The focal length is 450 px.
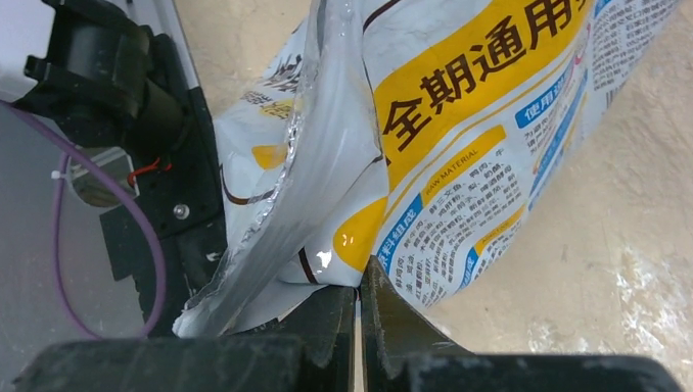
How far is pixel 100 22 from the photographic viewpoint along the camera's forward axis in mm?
294

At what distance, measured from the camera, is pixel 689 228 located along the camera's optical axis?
1.011 ft

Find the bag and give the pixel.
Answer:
(472, 93)

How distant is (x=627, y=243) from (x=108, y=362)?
36.1 centimetres

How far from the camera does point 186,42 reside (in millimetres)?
451

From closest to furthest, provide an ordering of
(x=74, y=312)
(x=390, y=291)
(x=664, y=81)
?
(x=390, y=291)
(x=664, y=81)
(x=74, y=312)

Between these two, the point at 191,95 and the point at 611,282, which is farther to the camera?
the point at 191,95

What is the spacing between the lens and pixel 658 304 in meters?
0.301

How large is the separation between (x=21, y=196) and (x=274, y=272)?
17.46 inches

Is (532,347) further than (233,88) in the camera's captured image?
No

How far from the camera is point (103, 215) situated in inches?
16.25

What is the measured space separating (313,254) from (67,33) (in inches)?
10.48

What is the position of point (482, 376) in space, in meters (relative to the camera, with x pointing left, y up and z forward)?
(-0.010, -0.013, 0.031)

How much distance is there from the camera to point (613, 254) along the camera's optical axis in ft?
1.034

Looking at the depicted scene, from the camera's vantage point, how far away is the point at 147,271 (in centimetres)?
38.9

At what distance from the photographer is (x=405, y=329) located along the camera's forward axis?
0.274 feet

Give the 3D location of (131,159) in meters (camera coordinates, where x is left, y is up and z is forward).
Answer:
(0.195, 0.033, 0.408)

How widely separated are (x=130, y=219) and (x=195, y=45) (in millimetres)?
182
